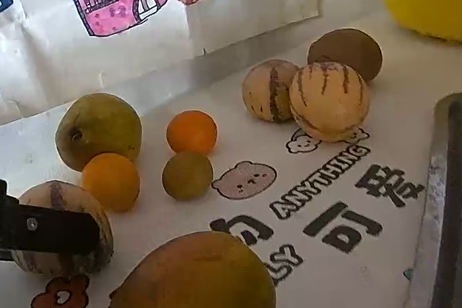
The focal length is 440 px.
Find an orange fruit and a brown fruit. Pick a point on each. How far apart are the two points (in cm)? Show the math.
Orange fruit: pixel (192, 129), depth: about 28.1 cm
Brown fruit: pixel (267, 82), depth: about 29.0 cm
Gap across the image: about 6.4 cm
Depth gap = 29.0 - 28.1 = 0.9 cm
Distance = sqrt(gap across the image^2 + depth gap^2) = sqrt(6.4^2 + 0.9^2) = 6.5 cm
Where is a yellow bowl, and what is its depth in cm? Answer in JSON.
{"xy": [457, 0], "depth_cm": 32.6}
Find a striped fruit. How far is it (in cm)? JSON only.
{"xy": [328, 95], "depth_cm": 24.6}
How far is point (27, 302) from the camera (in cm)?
21.3
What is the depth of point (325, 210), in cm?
22.5
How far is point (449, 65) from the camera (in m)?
0.336
